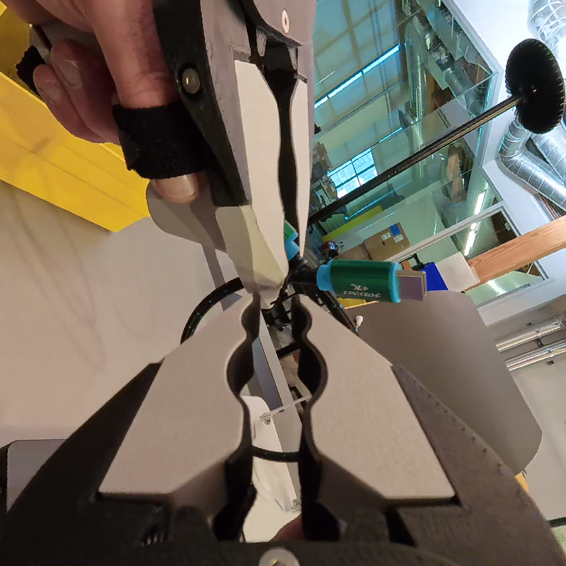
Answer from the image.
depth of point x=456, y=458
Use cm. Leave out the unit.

6.7

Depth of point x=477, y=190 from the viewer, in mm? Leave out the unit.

4593

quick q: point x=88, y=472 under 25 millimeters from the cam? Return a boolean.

false

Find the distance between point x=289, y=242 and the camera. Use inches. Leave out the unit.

6.2

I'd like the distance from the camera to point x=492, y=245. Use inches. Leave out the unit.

168.1

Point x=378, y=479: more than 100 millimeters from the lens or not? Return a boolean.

false

